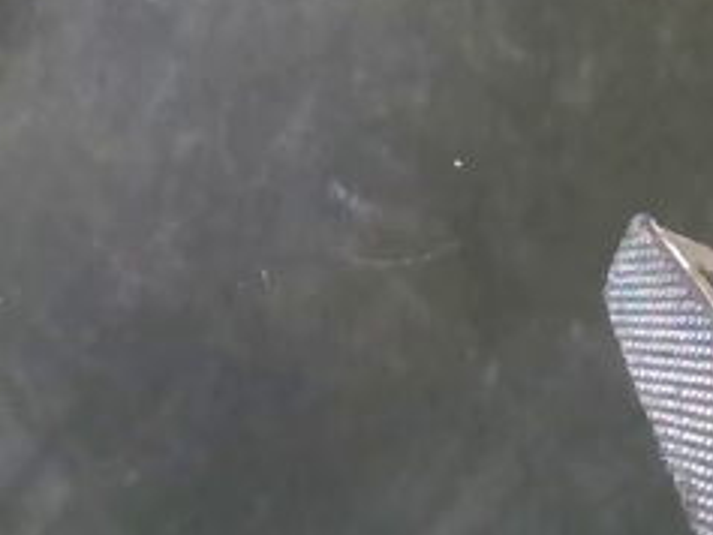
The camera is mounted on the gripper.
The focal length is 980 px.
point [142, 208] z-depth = 293 millimetres.
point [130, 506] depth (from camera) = 283 millimetres.
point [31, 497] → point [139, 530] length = 39 millimetres.
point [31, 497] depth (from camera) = 292 millimetres.
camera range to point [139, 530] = 281 millimetres.
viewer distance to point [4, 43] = 313 millimetres.
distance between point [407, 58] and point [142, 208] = 89 millimetres.
